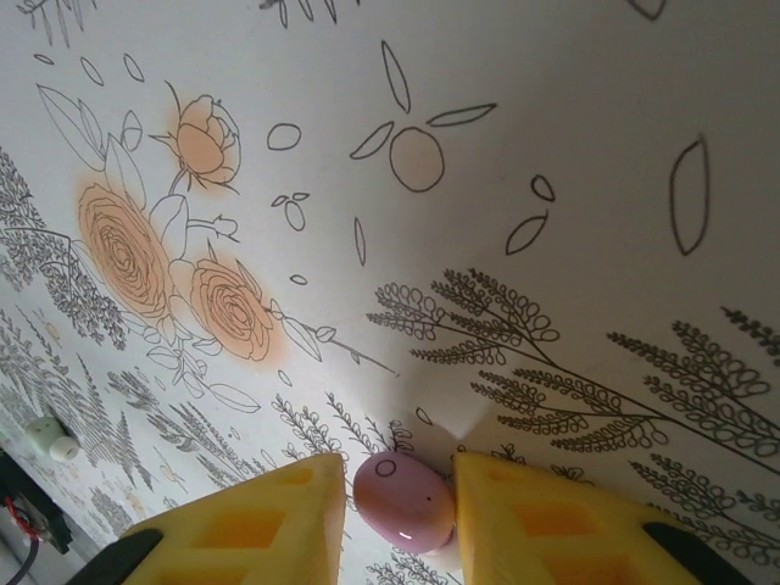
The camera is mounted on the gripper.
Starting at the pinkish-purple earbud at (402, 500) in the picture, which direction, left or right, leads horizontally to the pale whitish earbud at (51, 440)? left
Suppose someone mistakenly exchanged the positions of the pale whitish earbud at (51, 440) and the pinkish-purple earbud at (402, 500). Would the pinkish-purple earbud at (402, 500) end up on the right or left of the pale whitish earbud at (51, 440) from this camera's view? left
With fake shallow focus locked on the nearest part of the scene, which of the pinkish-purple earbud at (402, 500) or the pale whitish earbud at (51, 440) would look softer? the pale whitish earbud
